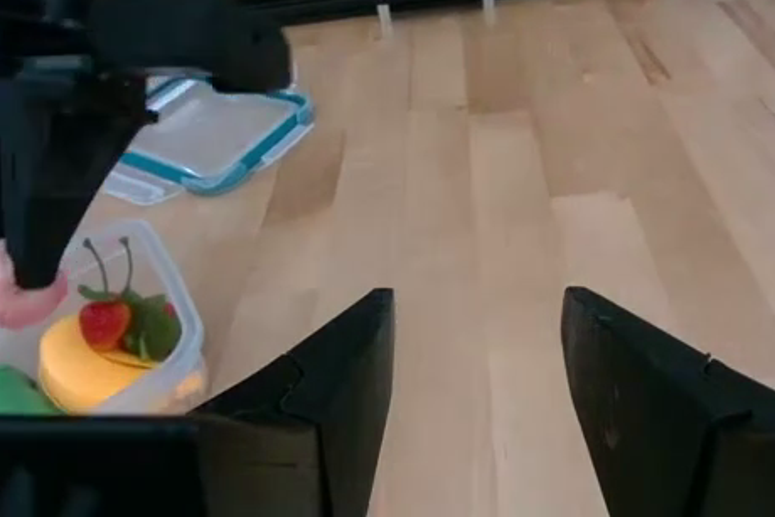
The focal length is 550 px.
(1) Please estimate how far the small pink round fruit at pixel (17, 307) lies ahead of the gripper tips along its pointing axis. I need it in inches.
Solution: approx. 3.1 inches
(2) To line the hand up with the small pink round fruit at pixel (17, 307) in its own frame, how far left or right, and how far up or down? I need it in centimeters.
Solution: left by 16.4 centimeters, down by 4.3 centimeters
